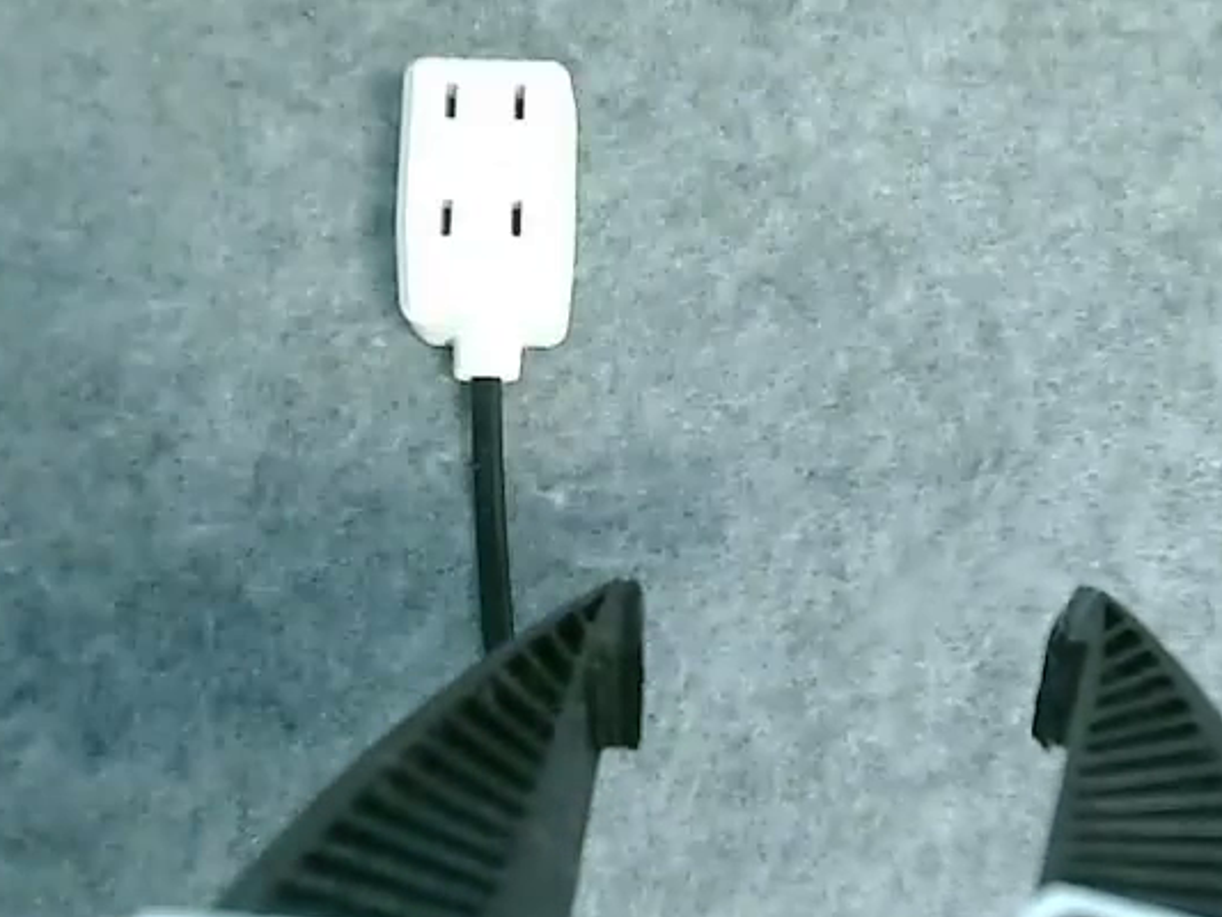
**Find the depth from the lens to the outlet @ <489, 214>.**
About 17.7 centimetres

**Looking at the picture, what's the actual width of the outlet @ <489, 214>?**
About 3.0 centimetres

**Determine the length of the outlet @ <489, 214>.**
About 5.5 centimetres

